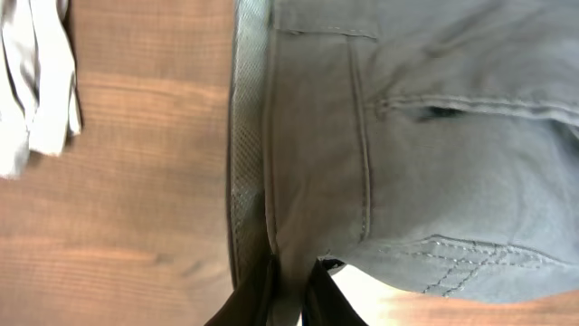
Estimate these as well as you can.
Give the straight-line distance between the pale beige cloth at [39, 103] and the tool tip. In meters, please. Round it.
0.24 meters
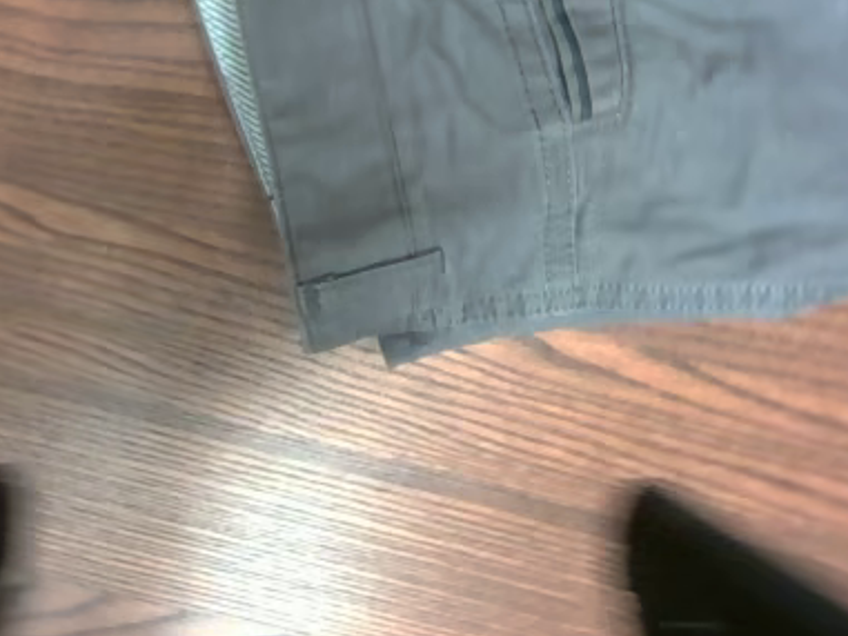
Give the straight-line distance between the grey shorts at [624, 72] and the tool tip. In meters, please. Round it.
0.22 meters
